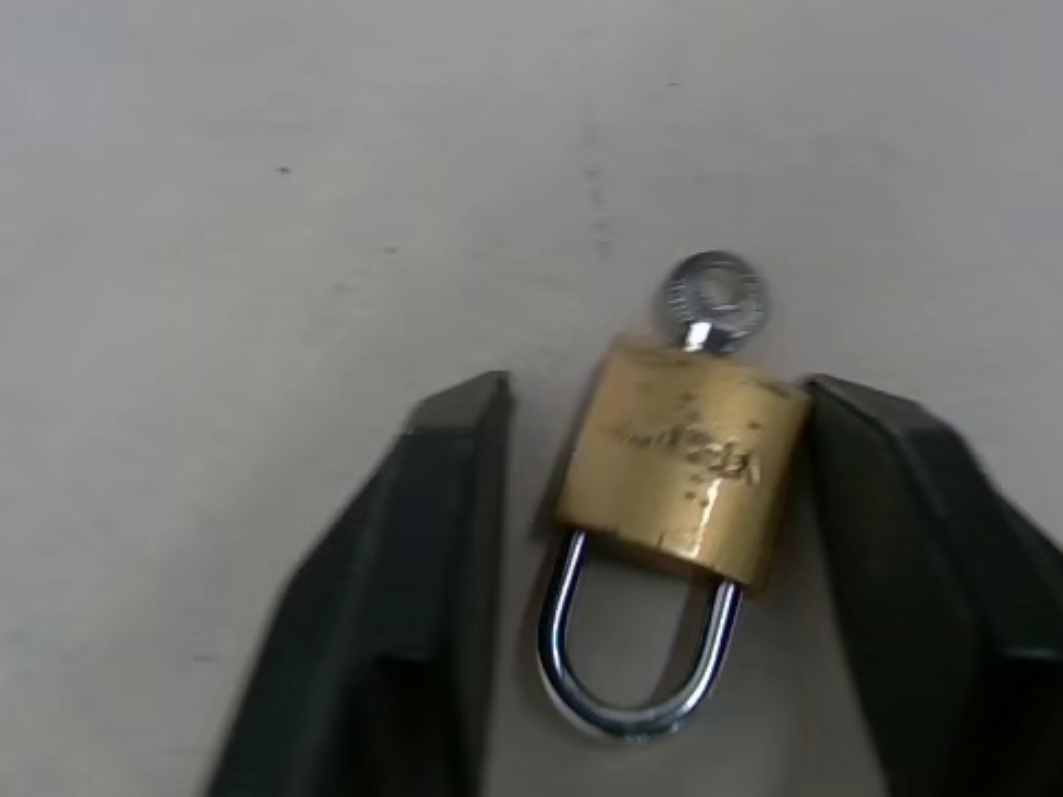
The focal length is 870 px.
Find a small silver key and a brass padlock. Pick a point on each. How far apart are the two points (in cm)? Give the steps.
Small silver key: pixel (717, 293), depth ≈ 10.7 cm
Brass padlock: pixel (679, 459), depth ≈ 9.0 cm
Gap in the image plane ≈ 2.0 cm
Depth gap = 10.7 - 9.0 = 1.7 cm
Straight-line distance = √(gap in the image plane² + depth gap²) = √(2.0² + 1.7²) = 2.6 cm
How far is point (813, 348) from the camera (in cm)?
10.5
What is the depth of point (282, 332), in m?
0.104
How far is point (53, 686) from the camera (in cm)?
8.9
